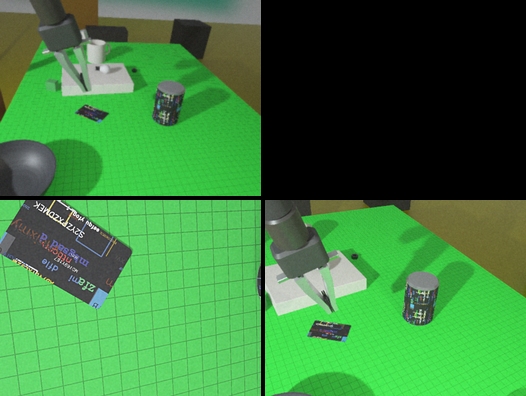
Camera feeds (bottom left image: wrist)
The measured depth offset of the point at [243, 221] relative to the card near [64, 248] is 5.7 centimetres.
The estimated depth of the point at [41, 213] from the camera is 18.7 centimetres.
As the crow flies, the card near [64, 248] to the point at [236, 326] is 17.5 centimetres.
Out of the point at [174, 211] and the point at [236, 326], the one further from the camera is the point at [236, 326].
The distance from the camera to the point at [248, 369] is 27.9 centimetres.
